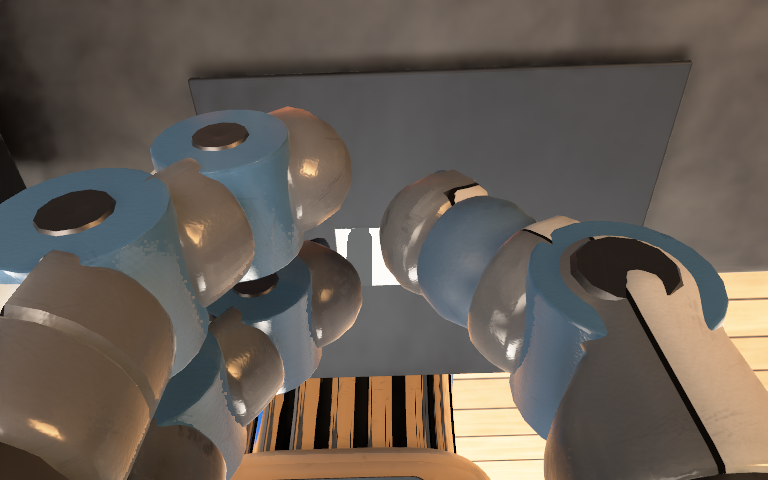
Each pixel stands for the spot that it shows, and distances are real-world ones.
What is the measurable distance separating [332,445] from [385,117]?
44.4 centimetres

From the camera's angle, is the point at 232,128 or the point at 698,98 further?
the point at 698,98

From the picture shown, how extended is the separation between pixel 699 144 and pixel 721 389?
308 millimetres

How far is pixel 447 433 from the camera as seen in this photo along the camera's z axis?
0.669 m

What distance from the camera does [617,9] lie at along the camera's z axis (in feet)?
0.912

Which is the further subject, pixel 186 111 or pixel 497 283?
pixel 186 111

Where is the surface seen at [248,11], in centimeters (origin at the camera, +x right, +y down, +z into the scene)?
(-6.7, -11.2, 27.6)

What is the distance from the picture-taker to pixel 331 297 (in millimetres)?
109

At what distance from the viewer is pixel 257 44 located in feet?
0.939

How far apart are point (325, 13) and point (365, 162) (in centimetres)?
8.2

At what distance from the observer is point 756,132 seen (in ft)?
1.049

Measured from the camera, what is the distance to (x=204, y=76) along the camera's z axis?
29.6 cm

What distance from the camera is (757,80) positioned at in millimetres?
301

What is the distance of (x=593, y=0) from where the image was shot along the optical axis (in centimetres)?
27.5

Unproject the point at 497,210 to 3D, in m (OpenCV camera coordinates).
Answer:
(0.019, -0.005, 0.095)

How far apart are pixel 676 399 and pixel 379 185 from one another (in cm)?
27.4

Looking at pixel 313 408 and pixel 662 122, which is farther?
pixel 313 408

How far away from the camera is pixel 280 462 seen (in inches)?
22.71

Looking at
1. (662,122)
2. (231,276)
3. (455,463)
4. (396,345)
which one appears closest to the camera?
(231,276)

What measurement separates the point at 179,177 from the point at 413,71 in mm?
228

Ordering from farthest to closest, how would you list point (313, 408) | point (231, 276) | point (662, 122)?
point (313, 408), point (662, 122), point (231, 276)

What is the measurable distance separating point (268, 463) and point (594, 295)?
567mm

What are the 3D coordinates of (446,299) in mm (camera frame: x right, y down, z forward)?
(11, 10, 95)
